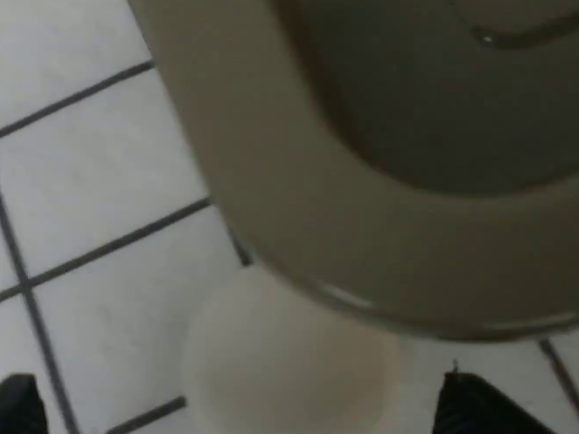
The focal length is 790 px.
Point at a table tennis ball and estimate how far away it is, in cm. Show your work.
Location: (290, 367)
Edge pixels: (189, 332), (376, 428)
Apparent span = sqrt((376 - 189)^2 + (428 - 332)^2) = 210 px
Physical span: about 4.4 cm
Depth = focal length * physical span / apparent span = 790 * 4.4 / 210 = 16.6 cm
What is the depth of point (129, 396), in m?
0.170
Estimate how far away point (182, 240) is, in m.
0.178
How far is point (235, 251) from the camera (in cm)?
17.6
